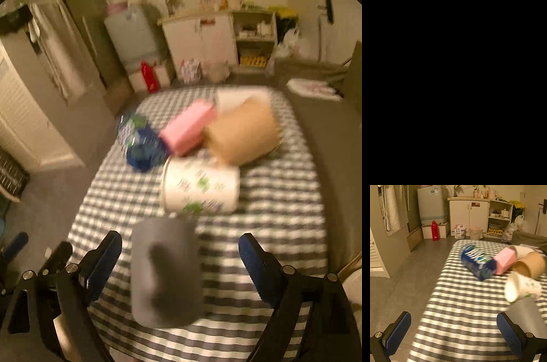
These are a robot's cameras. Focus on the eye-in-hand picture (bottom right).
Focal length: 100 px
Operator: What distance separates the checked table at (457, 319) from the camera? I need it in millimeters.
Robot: About 199 millimeters.
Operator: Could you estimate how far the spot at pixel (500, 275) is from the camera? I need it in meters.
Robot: The spot at pixel (500, 275) sits about 0.310 meters away.
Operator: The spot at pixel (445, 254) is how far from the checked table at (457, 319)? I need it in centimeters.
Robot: The distance is about 132.9 centimeters.
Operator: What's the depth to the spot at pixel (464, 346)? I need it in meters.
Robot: About 0.155 meters from the camera.
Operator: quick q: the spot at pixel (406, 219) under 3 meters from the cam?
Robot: yes
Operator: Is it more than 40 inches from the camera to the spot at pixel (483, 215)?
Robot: yes
